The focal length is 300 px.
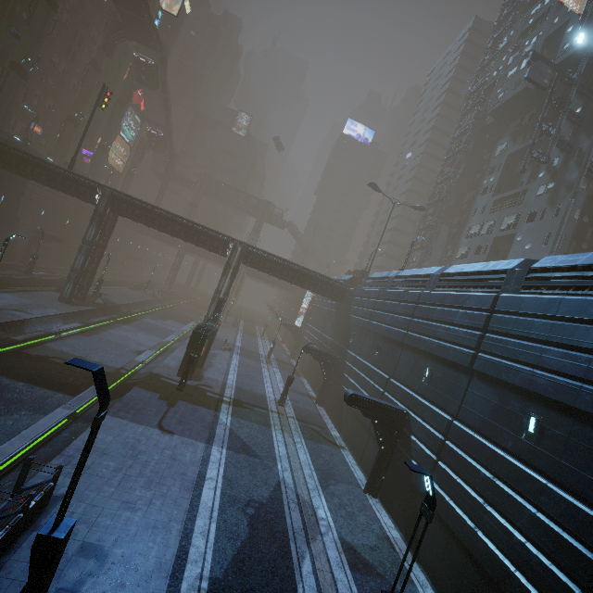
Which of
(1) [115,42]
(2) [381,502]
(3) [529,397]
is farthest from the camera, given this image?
(1) [115,42]

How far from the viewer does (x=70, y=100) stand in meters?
51.6

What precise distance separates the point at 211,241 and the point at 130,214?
8.18m

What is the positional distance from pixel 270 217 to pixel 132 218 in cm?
5135

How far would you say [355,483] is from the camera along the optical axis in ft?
54.7

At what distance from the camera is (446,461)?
41.6 ft

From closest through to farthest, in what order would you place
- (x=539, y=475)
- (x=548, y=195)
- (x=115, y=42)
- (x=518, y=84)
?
(x=539, y=475) → (x=548, y=195) → (x=518, y=84) → (x=115, y=42)

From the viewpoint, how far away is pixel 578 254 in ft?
38.3

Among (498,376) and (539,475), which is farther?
(498,376)

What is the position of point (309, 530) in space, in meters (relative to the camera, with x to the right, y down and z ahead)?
(0.53, 9.29, 11.77)

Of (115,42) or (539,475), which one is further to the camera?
(115,42)

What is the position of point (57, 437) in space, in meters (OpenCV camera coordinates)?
(-10.43, 6.18, 12.96)

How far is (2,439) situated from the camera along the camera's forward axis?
11852mm

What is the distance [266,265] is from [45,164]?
22.5m

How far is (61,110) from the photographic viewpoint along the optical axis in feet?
166

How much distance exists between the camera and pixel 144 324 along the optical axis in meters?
36.8

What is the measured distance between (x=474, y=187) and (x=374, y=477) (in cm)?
4242

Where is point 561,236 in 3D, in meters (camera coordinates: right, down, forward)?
(24.54, -5.54, 27.50)

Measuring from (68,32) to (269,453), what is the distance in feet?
221

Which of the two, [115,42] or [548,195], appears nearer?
[548,195]

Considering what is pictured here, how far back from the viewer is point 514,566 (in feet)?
29.9

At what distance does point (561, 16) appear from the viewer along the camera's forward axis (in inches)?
1329

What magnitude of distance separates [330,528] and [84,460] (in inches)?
420
